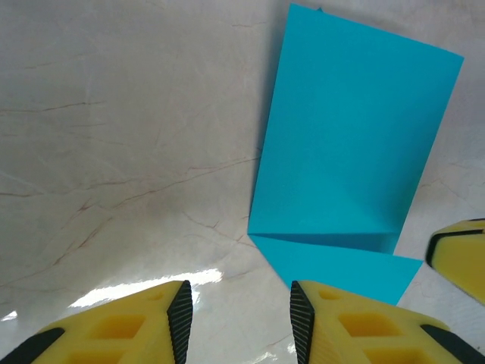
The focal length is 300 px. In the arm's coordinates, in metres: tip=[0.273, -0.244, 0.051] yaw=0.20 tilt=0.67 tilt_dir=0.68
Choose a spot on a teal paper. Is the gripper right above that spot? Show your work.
Teal paper: pixel (361, 95)
Going straight down, the gripper lands at: (191, 259)
Gap right in the image ~ 0.080 m
Gap up in the image ~ 0.067 m
Image right, in the arm's axes = (cos(yaw), sin(yaw)) = (cos(0.20), sin(0.20)) = (0.980, 0.199)
Image up, in the arm's axes = (-sin(yaw), cos(yaw)) = (-0.199, 0.980)
Move = gap right * image right + gap up * image up = 0.080 * (0.980, 0.199) + 0.067 * (-0.199, 0.980) = (0.065, 0.082) m
Target = tip + move = (0.273, -0.244) + (0.065, 0.082) = (0.338, -0.162) m
Distance to move = sqrt(0.065**2 + 0.082**2) = 0.105 m
Lined up (within 0.02 m)? 0.105 >= 0.02, so no
